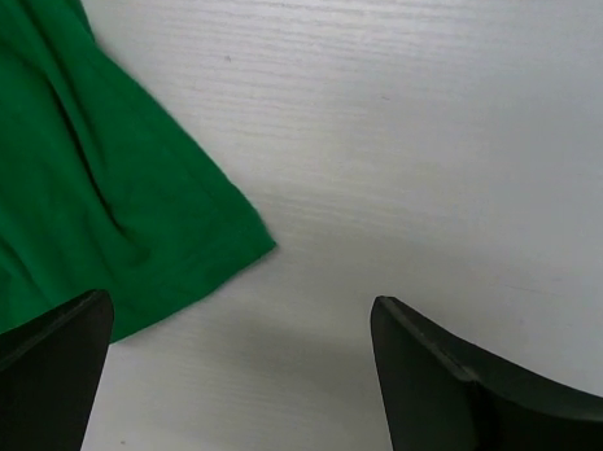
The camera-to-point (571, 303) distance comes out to 22 cm.
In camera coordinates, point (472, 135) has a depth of 21 cm.
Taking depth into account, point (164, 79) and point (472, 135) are 13 cm apart.
